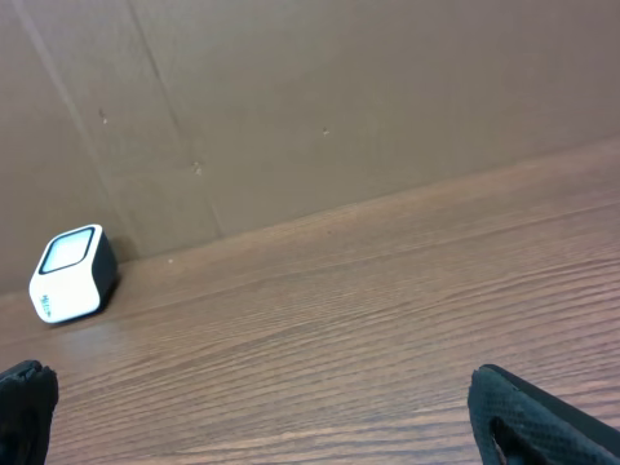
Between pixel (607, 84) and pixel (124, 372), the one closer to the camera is pixel (124, 372).
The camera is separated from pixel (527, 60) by 55.6 cm.
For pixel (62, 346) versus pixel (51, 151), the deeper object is pixel (51, 151).
